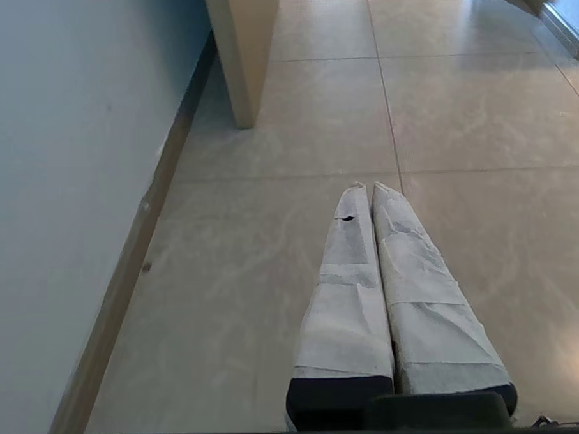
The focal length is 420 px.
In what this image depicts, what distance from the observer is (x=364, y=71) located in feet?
4.516

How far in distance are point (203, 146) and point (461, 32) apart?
1073 mm

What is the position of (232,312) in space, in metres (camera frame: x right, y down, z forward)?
(-0.107, 0.184, 0.818)

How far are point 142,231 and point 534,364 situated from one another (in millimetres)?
805

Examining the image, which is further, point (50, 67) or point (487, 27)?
point (487, 27)

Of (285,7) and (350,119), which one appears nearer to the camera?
(350,119)

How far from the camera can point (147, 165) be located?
0.982m

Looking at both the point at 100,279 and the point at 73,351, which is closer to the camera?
the point at 73,351

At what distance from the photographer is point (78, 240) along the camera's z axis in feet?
2.367

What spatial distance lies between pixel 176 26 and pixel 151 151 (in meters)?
0.434

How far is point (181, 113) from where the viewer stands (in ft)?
3.951

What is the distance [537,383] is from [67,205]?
81.9 cm

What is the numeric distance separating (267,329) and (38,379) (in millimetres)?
352

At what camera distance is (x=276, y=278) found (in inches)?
33.84

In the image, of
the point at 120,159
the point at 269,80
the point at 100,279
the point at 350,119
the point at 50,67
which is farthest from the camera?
the point at 269,80

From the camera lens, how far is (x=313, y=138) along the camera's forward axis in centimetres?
115.9

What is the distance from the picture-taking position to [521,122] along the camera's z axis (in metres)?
1.118

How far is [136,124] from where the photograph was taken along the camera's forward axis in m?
0.942

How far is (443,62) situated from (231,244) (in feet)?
3.231

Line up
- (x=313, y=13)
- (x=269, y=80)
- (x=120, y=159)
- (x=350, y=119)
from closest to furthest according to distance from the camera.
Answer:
(x=120, y=159) → (x=350, y=119) → (x=269, y=80) → (x=313, y=13)

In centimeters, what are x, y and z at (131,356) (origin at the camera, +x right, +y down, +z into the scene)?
(-28.0, 25.1, 77.9)

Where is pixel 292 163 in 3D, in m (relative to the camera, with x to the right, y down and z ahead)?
(0.011, -0.141, 1.099)

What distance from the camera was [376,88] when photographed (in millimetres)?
1304
